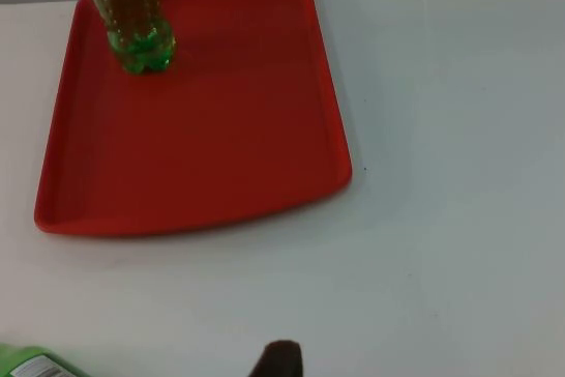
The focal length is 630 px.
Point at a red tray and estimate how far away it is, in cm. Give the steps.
Position in the image: (231, 136)
Opposite edges: (54, 114), (328, 72)
Span in pixels = sqrt((328 - 54)^2 + (114 - 72)^2) = 277 px
Physical span ≈ 25.4 cm
Distance = focal length * physical span / span in pixels = 630 * 25.4 / 277 = 57.8 cm
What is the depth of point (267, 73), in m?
0.616
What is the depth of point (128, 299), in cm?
46.1
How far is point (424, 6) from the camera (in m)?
0.673
